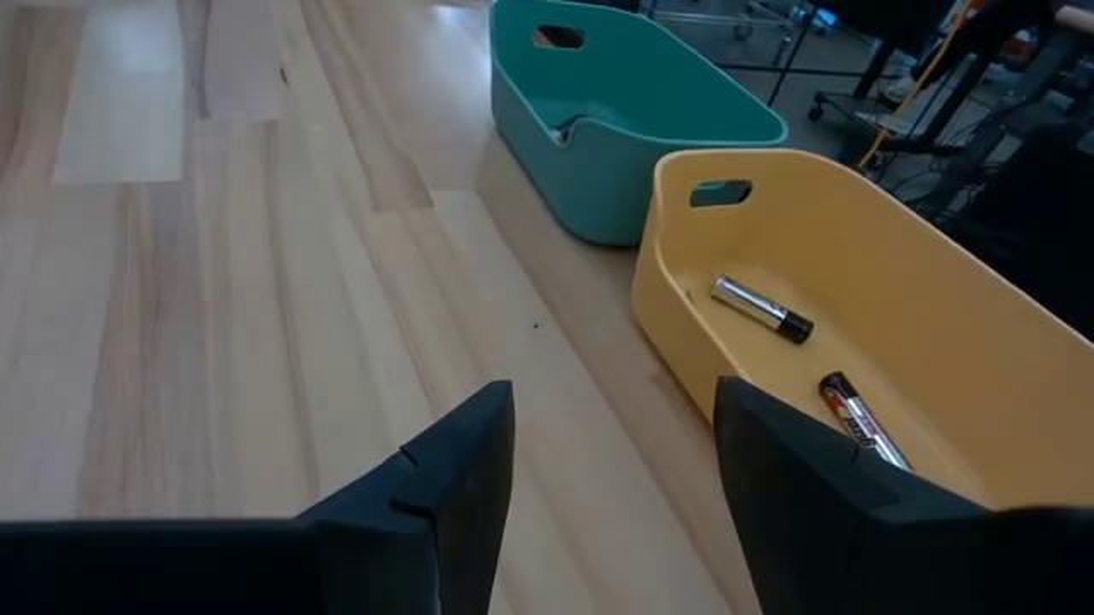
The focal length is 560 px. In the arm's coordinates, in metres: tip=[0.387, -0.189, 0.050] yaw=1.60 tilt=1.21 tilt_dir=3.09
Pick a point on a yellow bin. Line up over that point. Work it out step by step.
Yellow bin: pixel (958, 308)
Where the gripper would land: (542, 546)
Gap right in the picture ≈ 0.135 m
Gap up in the picture ≈ 0.075 m
Picture right, in the arm's axes = (cos(yaw), sin(yaw)) = (cos(1.60), sin(1.60)) = (-0.029, 1.000)
Picture up, in the arm's axes = (-sin(yaw), cos(yaw)) = (-1.000, -0.029)
Move = gap right × picture right + gap up × picture up = 0.135 × (-0.029, 1.000) + 0.075 × (-1.000, -0.029) = (-0.079, 0.133) m
Target = tip + move = (0.387, -0.189) + (-0.079, 0.133) = (0.308, -0.056) m
Distance to move = √((-0.079)² + 0.133²) = 0.155 m
Already lined up (within 0.02 m)? 0.155 ≥ 0.02, so no
